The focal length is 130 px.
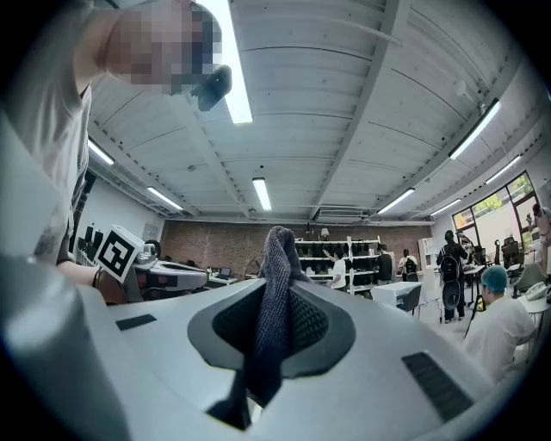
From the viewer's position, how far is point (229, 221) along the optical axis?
4308mm

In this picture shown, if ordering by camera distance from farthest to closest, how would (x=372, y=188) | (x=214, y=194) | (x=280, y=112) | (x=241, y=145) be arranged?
(x=214, y=194), (x=372, y=188), (x=241, y=145), (x=280, y=112)

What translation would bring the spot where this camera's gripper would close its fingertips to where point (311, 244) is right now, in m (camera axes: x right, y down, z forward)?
(0.948, 0.673, 3.242)

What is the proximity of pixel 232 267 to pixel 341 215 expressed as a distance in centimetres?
361.7

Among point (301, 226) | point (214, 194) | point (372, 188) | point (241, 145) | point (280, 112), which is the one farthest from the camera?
point (301, 226)

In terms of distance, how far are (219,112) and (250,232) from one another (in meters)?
3.428

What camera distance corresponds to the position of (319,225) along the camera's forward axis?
4065mm

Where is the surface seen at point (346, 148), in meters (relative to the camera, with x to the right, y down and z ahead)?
(0.985, -0.950, 1.567)

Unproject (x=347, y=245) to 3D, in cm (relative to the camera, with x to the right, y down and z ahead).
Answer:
(195.8, 77.2, 326.4)

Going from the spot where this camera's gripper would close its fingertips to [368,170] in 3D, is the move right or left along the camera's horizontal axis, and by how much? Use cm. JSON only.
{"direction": "right", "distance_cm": 179.8}

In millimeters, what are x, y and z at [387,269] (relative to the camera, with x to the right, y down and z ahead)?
(2848, 1332, 2581)

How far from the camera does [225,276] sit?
3438 mm

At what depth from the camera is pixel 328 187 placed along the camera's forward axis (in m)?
2.468

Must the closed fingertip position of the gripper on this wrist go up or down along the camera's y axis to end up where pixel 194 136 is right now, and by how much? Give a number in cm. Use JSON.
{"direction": "up", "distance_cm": 114.3}

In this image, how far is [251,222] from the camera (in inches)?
168.71

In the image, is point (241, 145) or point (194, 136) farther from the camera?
point (241, 145)

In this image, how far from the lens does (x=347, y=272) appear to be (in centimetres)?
304.6

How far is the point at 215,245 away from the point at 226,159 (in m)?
3.019

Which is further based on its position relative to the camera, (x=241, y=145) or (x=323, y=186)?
(x=323, y=186)

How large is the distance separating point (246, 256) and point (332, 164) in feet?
11.185

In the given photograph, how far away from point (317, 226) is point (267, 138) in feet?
10.224

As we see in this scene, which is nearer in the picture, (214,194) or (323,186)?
(323,186)

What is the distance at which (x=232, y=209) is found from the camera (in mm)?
4227

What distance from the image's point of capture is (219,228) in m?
4.324

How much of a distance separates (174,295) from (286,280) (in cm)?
19.7

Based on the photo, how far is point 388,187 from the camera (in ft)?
8.288

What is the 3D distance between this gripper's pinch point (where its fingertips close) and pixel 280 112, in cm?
180.0
